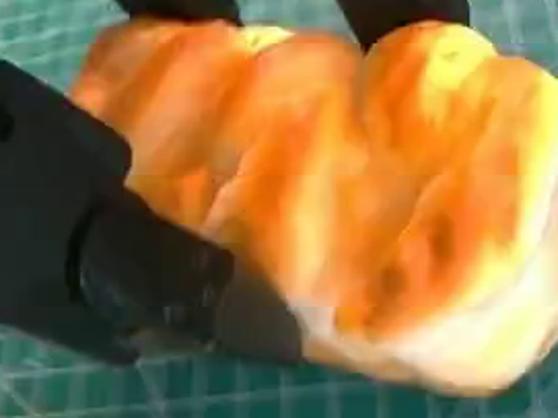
sensor-to-pixel (521, 196) distance = 0.115 m
pixel (314, 414)/pixel (342, 289) farther from lens = pixel (314, 414)
greater camera distance (pixel (56, 60), pixel (369, 108)) = pixel (56, 60)
range delta pixel (56, 392) minus pixel (328, 120) = 0.054 m
point-to-point distance pixel (56, 60)–pixel (369, 108) = 0.140 m
distance pixel (521, 196) to pixel (328, 120) = 0.033 m
